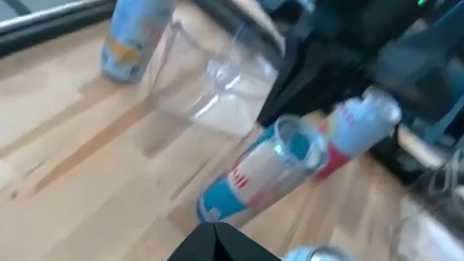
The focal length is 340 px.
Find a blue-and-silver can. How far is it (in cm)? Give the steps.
Pixel: (283, 159)
Edges: (242, 155), (280, 198)
Apparent span = √((280 - 242)² + (198 - 155)²) = 57 px
Real span ≈ 4.6 cm
Depth = focal length · real span / apparent span = 340 · 4.6 / 57 = 27.4 cm
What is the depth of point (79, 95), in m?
0.371
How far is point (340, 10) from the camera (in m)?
0.241
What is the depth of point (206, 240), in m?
0.089
